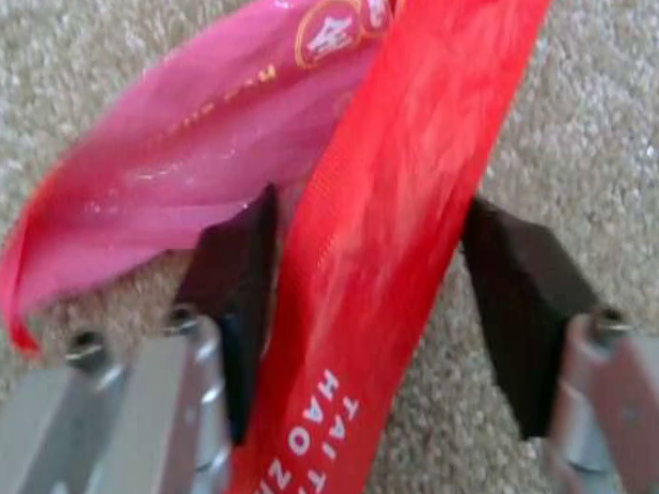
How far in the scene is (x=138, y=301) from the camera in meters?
0.130

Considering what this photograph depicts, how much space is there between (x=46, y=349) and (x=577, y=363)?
0.424 feet

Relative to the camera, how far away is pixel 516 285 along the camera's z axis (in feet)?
0.311

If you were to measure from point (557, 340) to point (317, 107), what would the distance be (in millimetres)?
84

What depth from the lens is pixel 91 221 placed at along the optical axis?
12.7 centimetres

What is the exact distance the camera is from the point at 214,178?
132 millimetres

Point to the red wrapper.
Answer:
(385,198)

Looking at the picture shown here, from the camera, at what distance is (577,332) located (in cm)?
8.0

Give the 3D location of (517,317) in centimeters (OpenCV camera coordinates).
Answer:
(3.9, 1.1, 9.4)

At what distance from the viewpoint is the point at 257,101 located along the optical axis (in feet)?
0.443

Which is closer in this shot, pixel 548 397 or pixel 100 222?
pixel 548 397

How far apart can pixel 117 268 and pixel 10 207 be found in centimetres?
4.0

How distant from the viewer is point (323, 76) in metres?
0.137

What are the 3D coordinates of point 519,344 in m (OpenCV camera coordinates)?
(0.039, 0.015, 0.094)

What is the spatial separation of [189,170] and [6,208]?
58 millimetres

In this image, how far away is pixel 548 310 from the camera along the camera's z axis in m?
0.084
